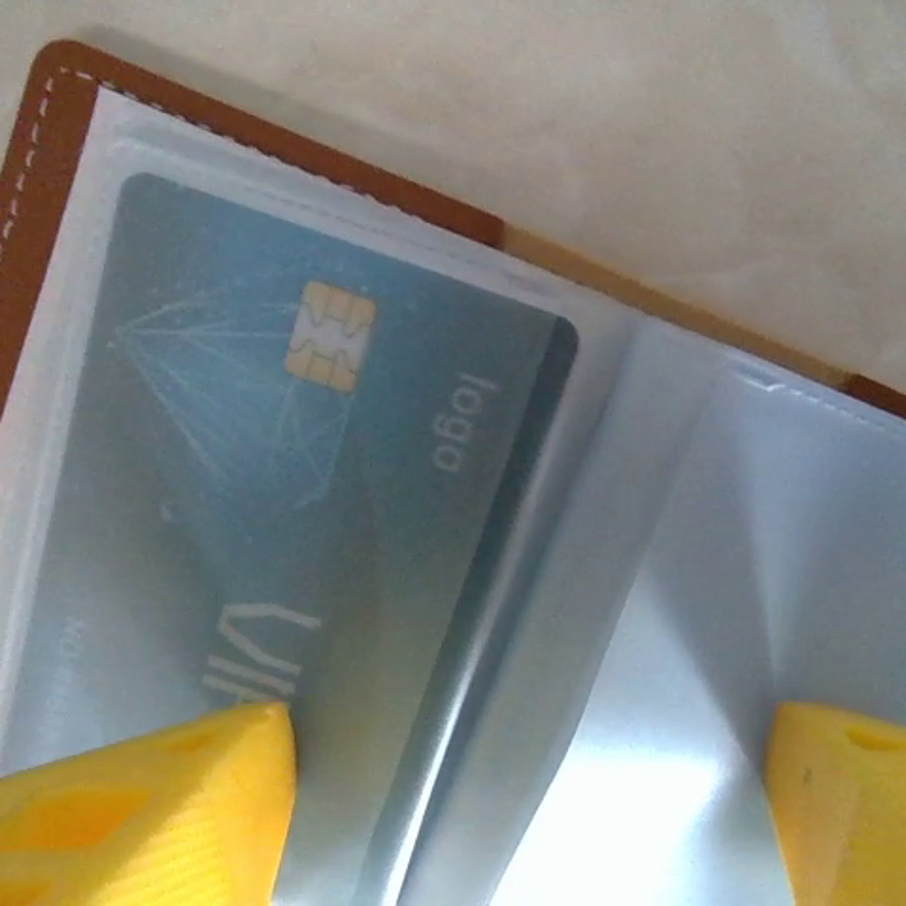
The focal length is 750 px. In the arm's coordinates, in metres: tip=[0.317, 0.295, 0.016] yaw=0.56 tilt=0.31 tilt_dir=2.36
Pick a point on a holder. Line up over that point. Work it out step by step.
Holder: at (10, 321)
Spot straight below the gripper: (533, 741)
Offset right in the picture ≈ -0.063 m
Offset up in the picture ≈ 0.052 m
Picture right, in the arm's axes = (cos(yaw), sin(yaw)) = (cos(0.56), sin(0.56)) = (0.847, 0.531)
Picture up, in the arm's axes = (-sin(yaw), cos(yaw)) = (-0.531, 0.847)
Move = offset right · picture right + offset up · picture up = -0.063 · (0.847, 0.531) + 0.052 · (-0.531, 0.847) = (-0.081, 0.011) m
New position = tip + move = (0.317, 0.295) + (-0.081, 0.011) = (0.236, 0.306) m
Length of the move = √((-0.081)² + 0.011²) = 0.082 m
Lined up to begin with (within 0.02 m)? 0.082 ≥ 0.02, so no
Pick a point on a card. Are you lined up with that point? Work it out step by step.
Card: at (284, 548)
Spot straight below the gripper: (533, 741)
Offset right in the picture ≈ -0.030 m
Offset up in the picture ≈ 0.026 m
Picture right, in the arm's axes = (cos(yaw), sin(yaw)) = (cos(0.56), sin(0.56)) = (0.847, 0.531)
Picture up, in the arm's axes = (-sin(yaw), cos(yaw)) = (-0.531, 0.847)
Move = offset right · picture right + offset up · picture up = -0.030 · (0.847, 0.531) + 0.026 · (-0.531, 0.847) = (-0.039, 0.006) m
New position = tip + move = (0.317, 0.295) + (-0.039, 0.006) = (0.278, 0.301) m
Length of the move = √((-0.039)² + 0.006²) = 0.039 m
Lined up (within 0.02 m)? 0.039 ≥ 0.02, so no
